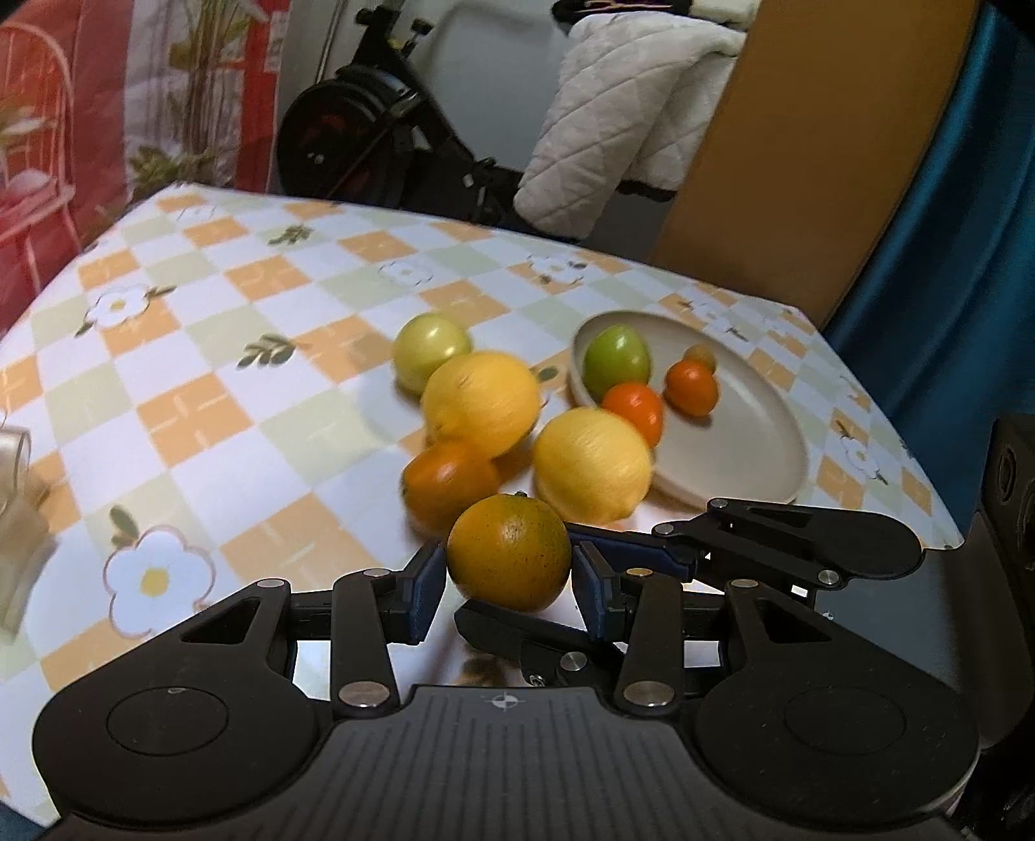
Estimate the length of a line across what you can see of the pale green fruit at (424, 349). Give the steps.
Physical span ≈ 4.5 cm
Endpoints: (394, 376), (455, 322)
Span in the image = √((455 − 394)² + (376 − 322)²) = 81 px
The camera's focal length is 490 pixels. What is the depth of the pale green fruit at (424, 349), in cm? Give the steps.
Distance = focal length × physical span / span in the image = 490 × 4.5 / 81 = 27.2 cm
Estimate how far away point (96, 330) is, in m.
0.240
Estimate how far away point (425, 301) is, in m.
0.352
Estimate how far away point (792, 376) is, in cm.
44.8
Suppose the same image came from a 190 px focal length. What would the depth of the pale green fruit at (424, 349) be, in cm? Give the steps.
Distance = focal length × physical span / span in the image = 190 × 4.5 / 81 = 10.6 cm
